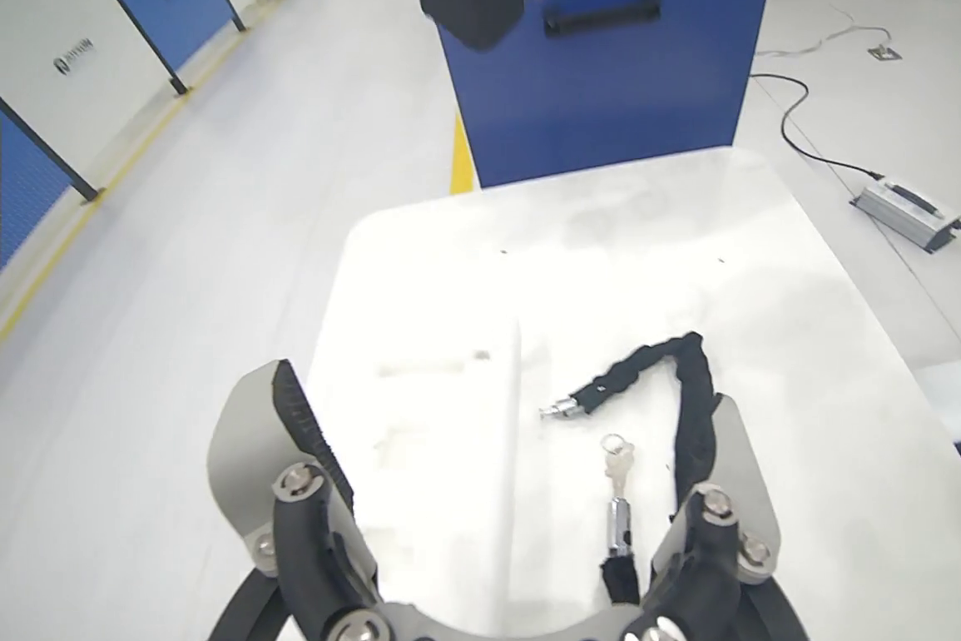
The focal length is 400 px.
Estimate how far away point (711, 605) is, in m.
0.069
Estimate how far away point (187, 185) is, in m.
2.165
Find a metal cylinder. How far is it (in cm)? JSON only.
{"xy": [618, 523], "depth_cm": 30.8}
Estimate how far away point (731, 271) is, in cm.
43.0
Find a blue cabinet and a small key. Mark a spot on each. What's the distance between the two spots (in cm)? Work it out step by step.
Blue cabinet: pixel (600, 66), depth ≈ 50.9 cm
Small key: pixel (618, 456), depth ≈ 34.6 cm
Difference across the image ≈ 48.1 cm
Depth difference = 50.9 - 34.6 = 16.3 cm
Total distance = √(difference across the image² + depth difference²) = √(48.1² + 16.3²) = 50.8 cm
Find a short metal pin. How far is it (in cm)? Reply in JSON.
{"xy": [557, 408], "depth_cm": 37.9}
